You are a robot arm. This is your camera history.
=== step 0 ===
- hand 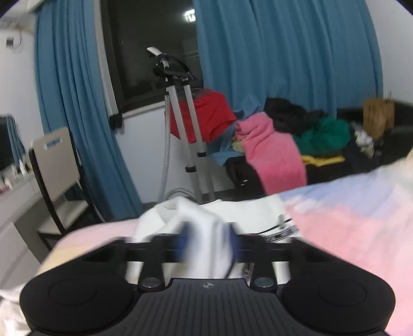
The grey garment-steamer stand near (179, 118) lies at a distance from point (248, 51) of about 0.776 m.
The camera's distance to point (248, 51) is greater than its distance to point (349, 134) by 0.299 m.
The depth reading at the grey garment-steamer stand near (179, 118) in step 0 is 0.841 m.
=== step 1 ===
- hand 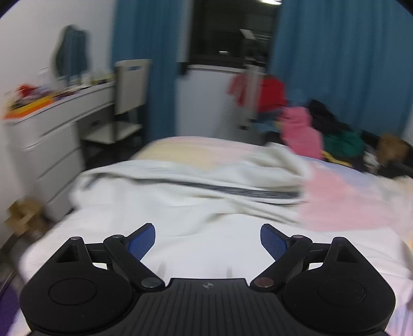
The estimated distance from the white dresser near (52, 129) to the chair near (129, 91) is 0.587 m.
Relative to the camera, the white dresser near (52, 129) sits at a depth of 0.787 m.
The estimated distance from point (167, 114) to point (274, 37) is 1.212 m.
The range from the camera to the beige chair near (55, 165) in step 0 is 0.871 m.
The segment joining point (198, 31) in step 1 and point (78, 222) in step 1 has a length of 1.866 m.
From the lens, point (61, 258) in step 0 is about 0.333 m away.
